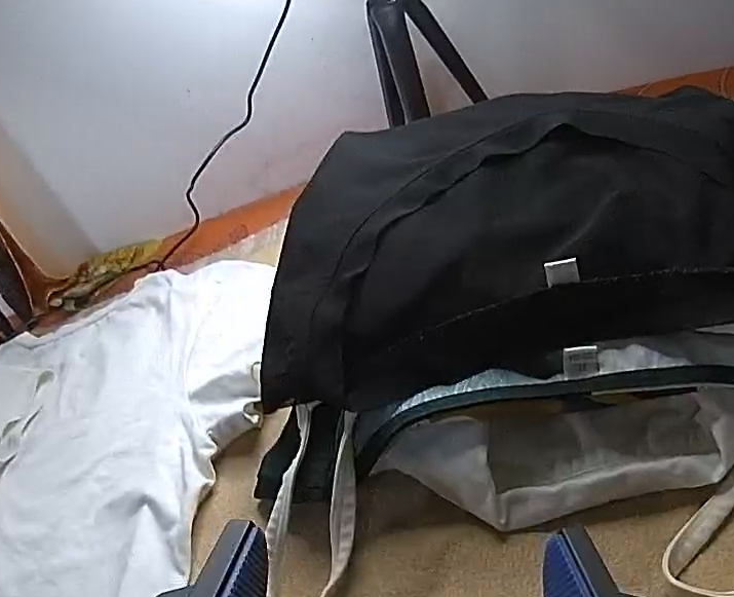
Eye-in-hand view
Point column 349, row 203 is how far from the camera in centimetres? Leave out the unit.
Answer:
32.8
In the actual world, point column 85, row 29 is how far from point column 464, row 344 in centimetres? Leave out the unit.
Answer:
48.5
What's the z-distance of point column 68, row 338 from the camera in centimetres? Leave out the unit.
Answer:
53.7
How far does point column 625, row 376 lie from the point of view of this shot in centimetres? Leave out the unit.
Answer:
23.4
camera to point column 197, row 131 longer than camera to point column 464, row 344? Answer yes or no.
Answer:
Yes.
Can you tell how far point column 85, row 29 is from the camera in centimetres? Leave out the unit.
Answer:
51.8
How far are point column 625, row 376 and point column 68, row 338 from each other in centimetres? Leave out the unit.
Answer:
48.1
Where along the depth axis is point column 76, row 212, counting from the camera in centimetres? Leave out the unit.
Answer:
62.8
